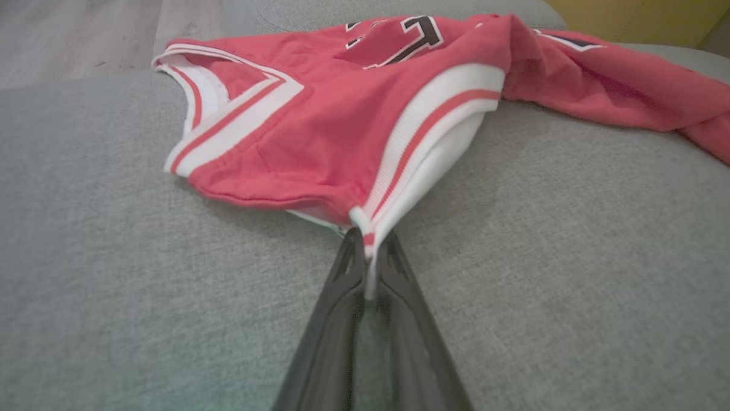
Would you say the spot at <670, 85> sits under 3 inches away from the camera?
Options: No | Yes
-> No
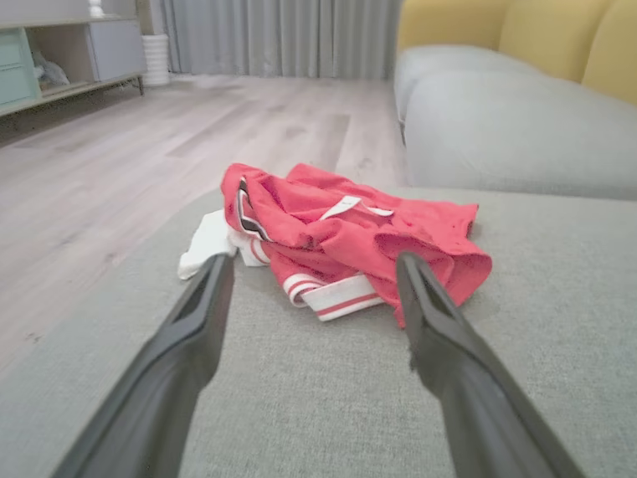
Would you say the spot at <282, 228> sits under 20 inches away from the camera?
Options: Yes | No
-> Yes
